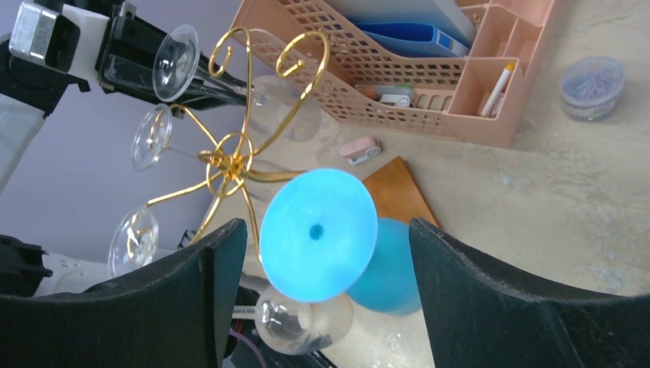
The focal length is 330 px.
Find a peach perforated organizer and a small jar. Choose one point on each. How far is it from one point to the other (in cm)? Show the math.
Peach perforated organizer: at (434, 116), depth ≈ 45.8 cm
Small jar: at (592, 80), depth ≈ 37.6 cm
Offset across the image ≈ 15.9 cm
Depth offset = 45.8 − 37.6 = 8.2 cm
Total distance = √(offset across the image² + depth offset²) = √(15.9² + 8.2²) = 17.9 cm
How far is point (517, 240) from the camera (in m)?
0.417
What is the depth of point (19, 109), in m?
0.326
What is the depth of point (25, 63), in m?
0.311
